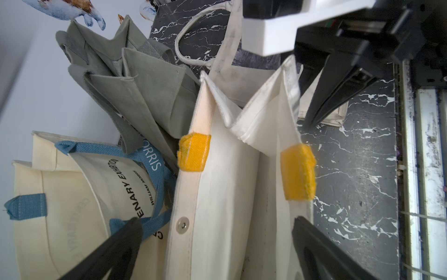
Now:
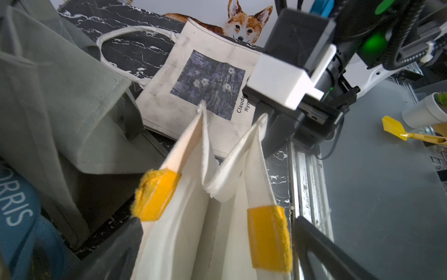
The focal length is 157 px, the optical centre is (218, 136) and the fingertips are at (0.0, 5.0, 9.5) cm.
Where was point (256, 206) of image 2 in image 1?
[286, 148]
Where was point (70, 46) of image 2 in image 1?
[150, 58]
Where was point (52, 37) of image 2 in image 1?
[142, 57]
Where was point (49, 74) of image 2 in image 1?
[146, 81]
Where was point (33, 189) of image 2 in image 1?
[158, 151]
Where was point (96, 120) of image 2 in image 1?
[171, 102]
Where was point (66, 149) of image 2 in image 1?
[163, 124]
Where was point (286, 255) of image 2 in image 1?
[307, 185]
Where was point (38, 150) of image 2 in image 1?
[151, 127]
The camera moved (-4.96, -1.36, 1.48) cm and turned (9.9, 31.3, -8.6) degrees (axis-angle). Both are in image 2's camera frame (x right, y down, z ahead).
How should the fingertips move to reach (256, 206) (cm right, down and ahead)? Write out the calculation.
Same point in image 1: (286, 148)
Lens distortion: small
With the camera's turn undone = (286, 148) rotated by (-9.9, -31.3, 8.6) degrees = (193, 178)
Shift in x = 193 - 256 = -63 px
Pixels from centre = 193 - 218 = -25 px
Depth = (focal length * move right - pixels from centre * move ahead) / shift = (157 * (-4.96) - (-25) * 1.48) / (-63) = (-778.72 - (-37)) / (-63) = -741.72 / (-63) = 11.8 cm
Right of the camera: about 2.9 cm
Down from the camera: about 4.9 cm
From the fingertips = (right, down, depth) - fingertips = (2.9, 4.9, 11.8) - (0.0, 5.0, 9.5) = (2.9, -0.1, 2.3) cm
Between the fingers? no
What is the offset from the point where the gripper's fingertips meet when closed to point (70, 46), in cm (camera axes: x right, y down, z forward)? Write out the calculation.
Same point in image 1: (150, 58)
Lens distortion: small
With the camera's turn undone = (150, 58) rotated by (-9.9, -31.3, 8.6) degrees = (35, 40)
Shift in x = 35 - 70 = -35 px
Pixels from centre = 35 - 218 = -183 px
Depth = (focal length * move right - pixels from centre * move ahead) / shift = (157 * (-4.96) - (-183) * 1.48) / (-35) = (-778.72 - (-270.84)) / (-35) = -507.88 / (-35) = 14.5 cm
Right of the camera: about -13.7 cm
Down from the camera: about -7.9 cm
From the fingertips = (right, down, depth) - fingertips = (-13.7, -7.9, 14.5) - (0.0, 5.0, 9.5) = (-13.7, -12.9, 5.0) cm
Between the fingers? no
